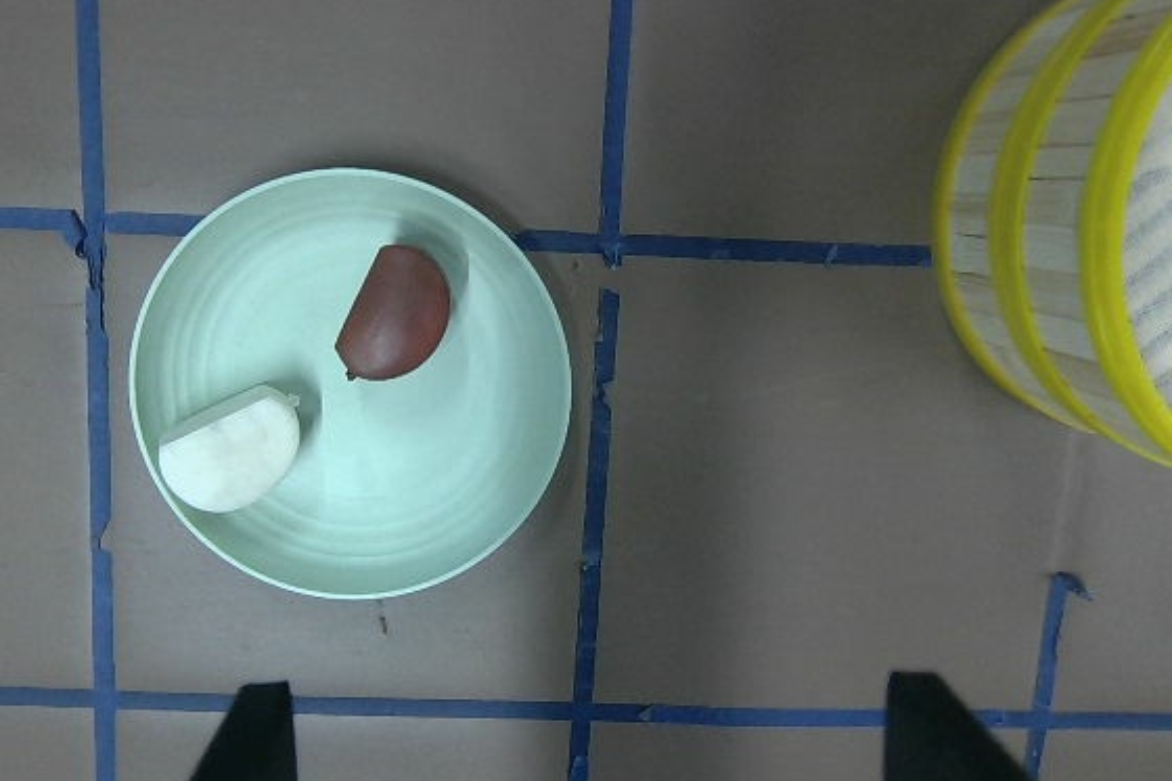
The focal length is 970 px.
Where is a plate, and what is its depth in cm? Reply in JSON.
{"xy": [463, 482], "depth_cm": 47.2}
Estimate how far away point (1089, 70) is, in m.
0.361
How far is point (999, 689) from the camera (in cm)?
50.7
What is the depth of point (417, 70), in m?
0.445
